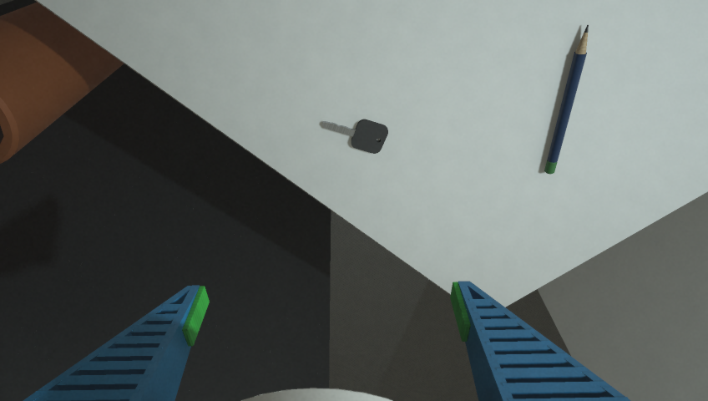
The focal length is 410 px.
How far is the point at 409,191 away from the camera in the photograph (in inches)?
15.12

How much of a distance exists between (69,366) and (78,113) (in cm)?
39.9

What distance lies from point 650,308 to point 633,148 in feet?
1.47

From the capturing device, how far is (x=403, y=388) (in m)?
1.88

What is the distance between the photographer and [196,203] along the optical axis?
0.71 metres

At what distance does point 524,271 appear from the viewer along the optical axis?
0.46 meters

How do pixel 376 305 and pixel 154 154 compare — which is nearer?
pixel 154 154

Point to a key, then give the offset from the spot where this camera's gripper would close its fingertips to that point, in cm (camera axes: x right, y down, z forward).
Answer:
(362, 134), offset (1.7, -9.1, 18.0)

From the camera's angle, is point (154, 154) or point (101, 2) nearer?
point (101, 2)

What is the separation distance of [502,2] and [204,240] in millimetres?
554

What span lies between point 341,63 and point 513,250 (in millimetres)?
269

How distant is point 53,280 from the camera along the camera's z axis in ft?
1.53

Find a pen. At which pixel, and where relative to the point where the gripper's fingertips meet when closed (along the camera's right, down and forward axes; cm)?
(567, 103), offset (18.0, -11.3, 16.5)

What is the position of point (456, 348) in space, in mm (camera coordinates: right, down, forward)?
(426, 617, 1710)

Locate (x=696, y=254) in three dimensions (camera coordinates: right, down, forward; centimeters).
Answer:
(55.6, 8.7, 66.6)

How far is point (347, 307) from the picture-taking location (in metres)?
1.52

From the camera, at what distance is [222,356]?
22.17 inches

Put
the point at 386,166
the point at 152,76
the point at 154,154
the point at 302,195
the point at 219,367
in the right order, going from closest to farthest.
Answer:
1. the point at 152,76
2. the point at 386,166
3. the point at 219,367
4. the point at 154,154
5. the point at 302,195

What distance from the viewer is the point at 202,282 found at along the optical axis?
2.016ft
